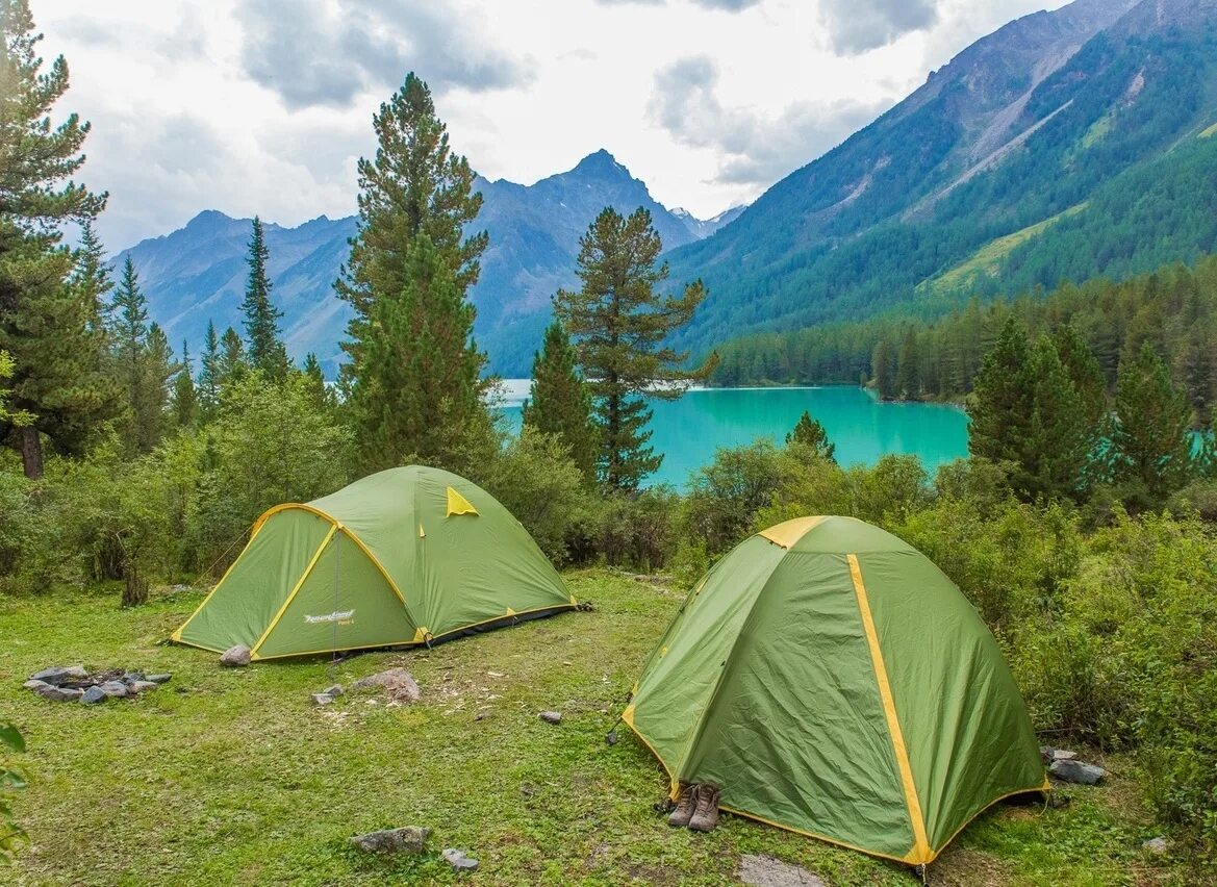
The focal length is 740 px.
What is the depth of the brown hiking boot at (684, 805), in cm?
516.4
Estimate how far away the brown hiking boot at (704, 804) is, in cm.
509.8
